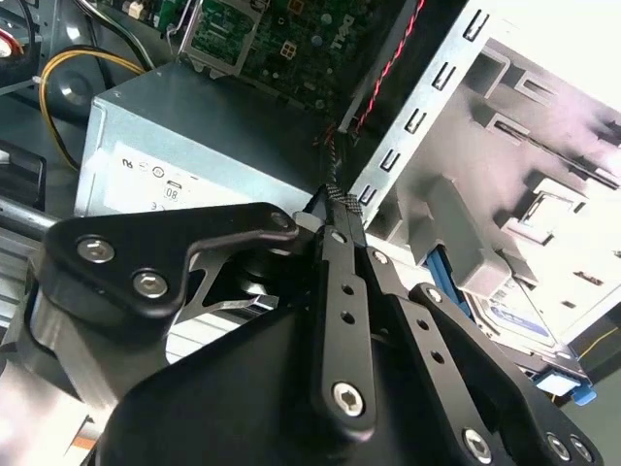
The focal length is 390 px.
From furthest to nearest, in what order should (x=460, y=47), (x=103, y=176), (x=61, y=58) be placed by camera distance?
(x=61, y=58) → (x=103, y=176) → (x=460, y=47)

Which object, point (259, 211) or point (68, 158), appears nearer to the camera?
point (259, 211)

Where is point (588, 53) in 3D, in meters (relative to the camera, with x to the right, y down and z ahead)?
(0.231, -0.146, 0.314)

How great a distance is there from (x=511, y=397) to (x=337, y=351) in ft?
0.154

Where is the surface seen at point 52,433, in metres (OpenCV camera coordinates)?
(-0.250, 0.197, 0.371)

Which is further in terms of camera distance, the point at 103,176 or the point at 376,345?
the point at 103,176

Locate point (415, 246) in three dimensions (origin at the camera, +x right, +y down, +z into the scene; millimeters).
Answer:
(110, 15, 396)

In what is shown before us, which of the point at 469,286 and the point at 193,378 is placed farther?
the point at 469,286

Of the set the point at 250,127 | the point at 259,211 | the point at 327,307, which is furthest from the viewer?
the point at 250,127

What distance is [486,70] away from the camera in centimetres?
29.6

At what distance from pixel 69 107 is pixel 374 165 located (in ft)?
0.997

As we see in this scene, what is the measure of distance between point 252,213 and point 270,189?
0.110 m

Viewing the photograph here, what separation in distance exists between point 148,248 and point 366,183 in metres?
0.137

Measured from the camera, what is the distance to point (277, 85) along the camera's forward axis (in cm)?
31.7

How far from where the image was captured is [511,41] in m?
0.311

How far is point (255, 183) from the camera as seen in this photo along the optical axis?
0.216 metres

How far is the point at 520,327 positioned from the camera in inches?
12.10

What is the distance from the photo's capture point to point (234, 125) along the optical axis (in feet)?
0.801

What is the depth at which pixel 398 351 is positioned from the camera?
0.089 meters

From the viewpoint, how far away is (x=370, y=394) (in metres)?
0.066

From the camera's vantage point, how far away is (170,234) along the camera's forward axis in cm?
8.6

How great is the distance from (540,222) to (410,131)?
270 millimetres

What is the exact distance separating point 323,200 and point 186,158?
9.5cm
